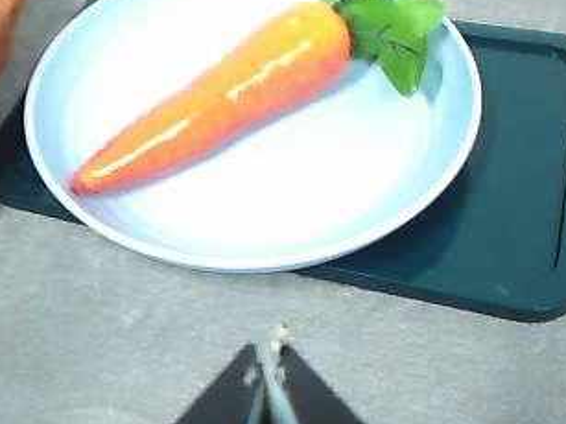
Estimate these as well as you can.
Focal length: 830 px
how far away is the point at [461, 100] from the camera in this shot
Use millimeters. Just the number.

359

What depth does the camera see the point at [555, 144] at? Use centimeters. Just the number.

36.9

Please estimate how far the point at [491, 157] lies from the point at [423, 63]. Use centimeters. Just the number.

5.1

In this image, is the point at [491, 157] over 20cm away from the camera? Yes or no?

Yes.

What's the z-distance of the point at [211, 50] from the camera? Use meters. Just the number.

0.407

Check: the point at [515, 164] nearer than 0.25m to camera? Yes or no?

No.

